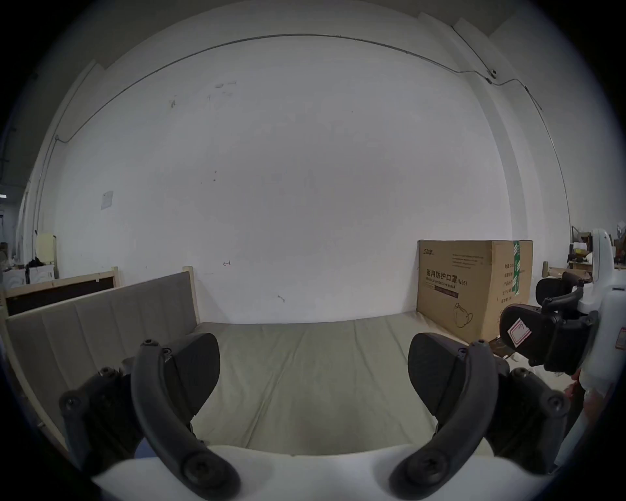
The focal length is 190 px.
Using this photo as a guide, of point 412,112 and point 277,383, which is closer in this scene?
point 277,383

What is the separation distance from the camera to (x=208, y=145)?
1.026 meters

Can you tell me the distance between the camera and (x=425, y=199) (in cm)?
113.3

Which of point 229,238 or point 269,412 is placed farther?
point 229,238

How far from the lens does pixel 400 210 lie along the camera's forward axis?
1126mm

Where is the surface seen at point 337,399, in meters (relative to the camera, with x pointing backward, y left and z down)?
(-0.462, -0.077, 0.468)

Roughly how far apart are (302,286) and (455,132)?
6.181ft

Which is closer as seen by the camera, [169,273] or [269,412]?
[269,412]

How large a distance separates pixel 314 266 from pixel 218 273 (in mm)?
605

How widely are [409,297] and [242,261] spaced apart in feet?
3.743

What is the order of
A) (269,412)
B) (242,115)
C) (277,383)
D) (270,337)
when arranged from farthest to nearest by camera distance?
(242,115) > (270,337) > (277,383) > (269,412)

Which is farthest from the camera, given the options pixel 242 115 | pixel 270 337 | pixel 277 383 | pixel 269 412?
pixel 242 115

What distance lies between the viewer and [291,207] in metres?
1.084

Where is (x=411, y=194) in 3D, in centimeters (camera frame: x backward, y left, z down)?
(-112.6, -68.0, -39.0)

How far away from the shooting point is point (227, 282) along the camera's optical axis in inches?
42.37

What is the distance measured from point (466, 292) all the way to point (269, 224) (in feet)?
3.762

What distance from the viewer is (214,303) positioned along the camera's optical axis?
1075mm

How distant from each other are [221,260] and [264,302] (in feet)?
1.231

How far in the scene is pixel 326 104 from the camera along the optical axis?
1.065 metres

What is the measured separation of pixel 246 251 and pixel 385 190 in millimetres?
965

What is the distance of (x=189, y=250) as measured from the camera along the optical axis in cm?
105.1

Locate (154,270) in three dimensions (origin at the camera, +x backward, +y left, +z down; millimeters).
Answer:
(-1034, 1165, 143)

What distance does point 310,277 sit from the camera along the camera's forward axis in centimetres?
110.6
